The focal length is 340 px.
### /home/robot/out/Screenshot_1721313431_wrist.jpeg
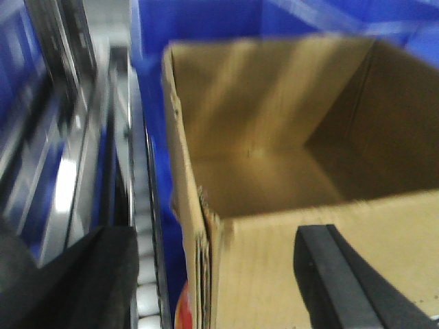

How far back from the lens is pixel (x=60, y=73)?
82.6 cm
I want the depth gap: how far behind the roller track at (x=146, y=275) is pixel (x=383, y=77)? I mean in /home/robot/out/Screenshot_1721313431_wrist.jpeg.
6.5 cm
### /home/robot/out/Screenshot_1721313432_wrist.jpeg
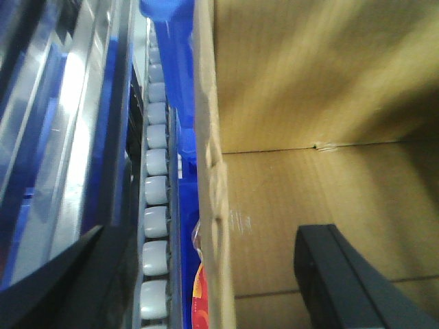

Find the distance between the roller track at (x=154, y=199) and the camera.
34.7 cm
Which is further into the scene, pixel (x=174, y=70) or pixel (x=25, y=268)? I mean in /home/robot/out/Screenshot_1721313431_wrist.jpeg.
pixel (x=174, y=70)
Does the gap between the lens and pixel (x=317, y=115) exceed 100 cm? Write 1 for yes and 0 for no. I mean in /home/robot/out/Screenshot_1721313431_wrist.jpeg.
0
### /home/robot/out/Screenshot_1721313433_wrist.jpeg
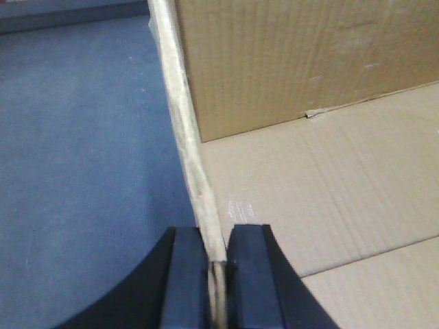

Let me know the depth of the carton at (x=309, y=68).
28.6 cm
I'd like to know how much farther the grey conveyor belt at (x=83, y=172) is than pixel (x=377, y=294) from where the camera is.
31.0 cm
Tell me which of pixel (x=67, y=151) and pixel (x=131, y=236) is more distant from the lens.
pixel (x=67, y=151)
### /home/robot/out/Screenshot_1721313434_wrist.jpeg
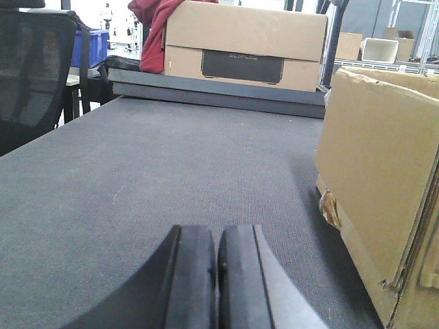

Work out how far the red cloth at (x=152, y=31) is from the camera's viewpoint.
97.8 cm
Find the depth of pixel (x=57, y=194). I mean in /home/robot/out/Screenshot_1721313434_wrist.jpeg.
45.3 cm
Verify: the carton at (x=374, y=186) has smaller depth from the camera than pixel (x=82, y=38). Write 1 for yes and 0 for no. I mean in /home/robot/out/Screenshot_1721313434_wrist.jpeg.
1
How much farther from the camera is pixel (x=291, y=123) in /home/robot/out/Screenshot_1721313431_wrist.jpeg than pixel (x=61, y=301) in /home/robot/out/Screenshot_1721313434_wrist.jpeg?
25.5 cm
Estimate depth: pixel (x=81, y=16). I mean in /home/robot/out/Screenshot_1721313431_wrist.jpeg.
82.6 cm
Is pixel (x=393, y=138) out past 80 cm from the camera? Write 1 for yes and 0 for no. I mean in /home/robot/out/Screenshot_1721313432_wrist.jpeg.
0
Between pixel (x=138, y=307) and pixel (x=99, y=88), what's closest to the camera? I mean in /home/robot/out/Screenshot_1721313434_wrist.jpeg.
pixel (x=138, y=307)
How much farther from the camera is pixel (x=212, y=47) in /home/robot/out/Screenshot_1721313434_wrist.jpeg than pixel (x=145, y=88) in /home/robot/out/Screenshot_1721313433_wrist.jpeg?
28.6 cm
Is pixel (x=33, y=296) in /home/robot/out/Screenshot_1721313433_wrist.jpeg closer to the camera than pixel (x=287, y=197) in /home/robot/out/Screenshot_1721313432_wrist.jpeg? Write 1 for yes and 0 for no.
0
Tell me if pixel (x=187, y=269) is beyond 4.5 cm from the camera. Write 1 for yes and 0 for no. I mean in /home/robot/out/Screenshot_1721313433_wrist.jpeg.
1
